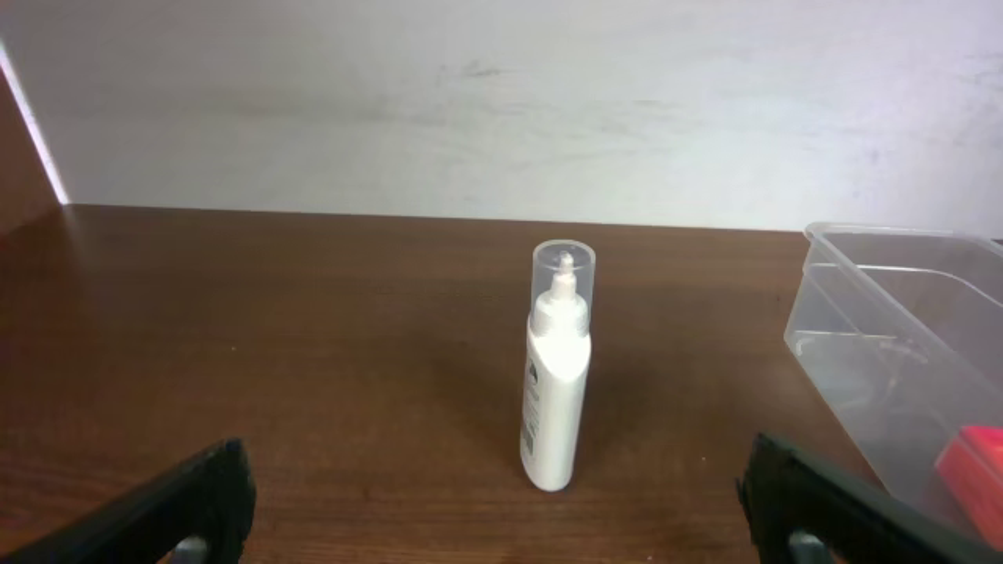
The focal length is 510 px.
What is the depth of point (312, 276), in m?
0.49
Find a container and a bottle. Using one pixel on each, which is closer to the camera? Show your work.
Container: pixel (894, 336), depth ≈ 29.0 cm
Bottle: pixel (558, 342), depth ≈ 24.5 cm
Comparison: 24.5 < 29.0
Closer to the camera: bottle
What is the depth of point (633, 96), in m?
0.55
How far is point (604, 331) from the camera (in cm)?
42.8
